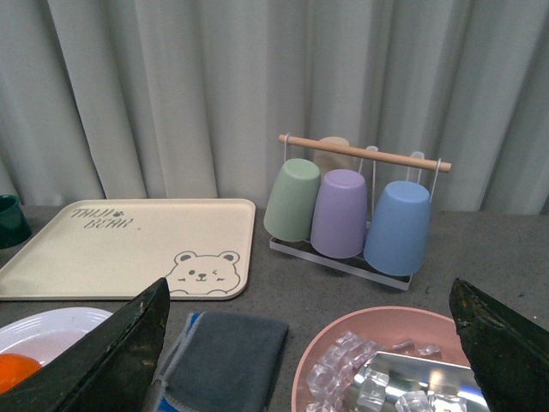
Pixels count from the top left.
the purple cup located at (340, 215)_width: 68 millimetres
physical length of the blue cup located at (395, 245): 120 millimetres
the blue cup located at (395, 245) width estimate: 69 millimetres
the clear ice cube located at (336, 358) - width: 25 millimetres
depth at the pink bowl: 334 millimetres
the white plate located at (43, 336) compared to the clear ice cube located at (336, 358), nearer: the clear ice cube
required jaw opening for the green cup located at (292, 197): 65 millimetres
